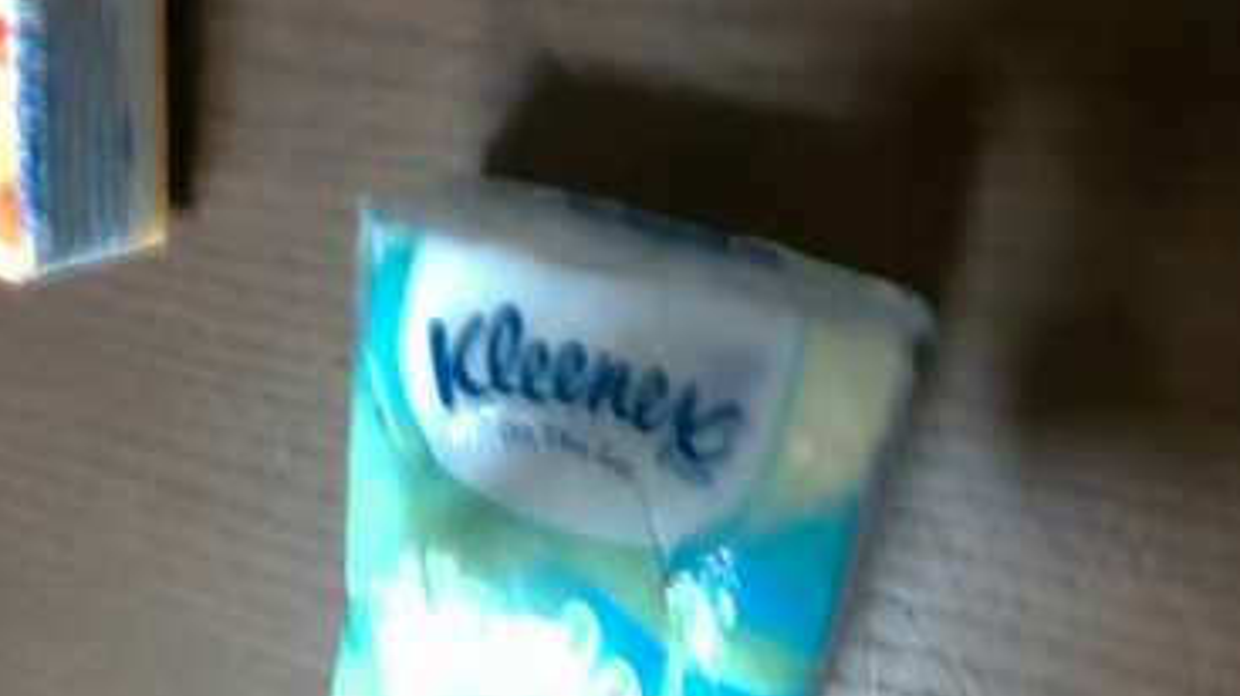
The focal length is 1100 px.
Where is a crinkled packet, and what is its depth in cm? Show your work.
Pixel: (636, 376)
Edges: (349, 484), (830, 634)
Apparent size = sqrt((830 - 349)^2 + (634 - 484)^2) = 504 px
True size: about 4.6 cm
Depth = focal length * true size / apparent size = 1100 * 4.6 / 504 = 10.0 cm
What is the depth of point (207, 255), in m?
0.145
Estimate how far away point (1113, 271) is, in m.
0.105
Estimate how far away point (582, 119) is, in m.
0.119
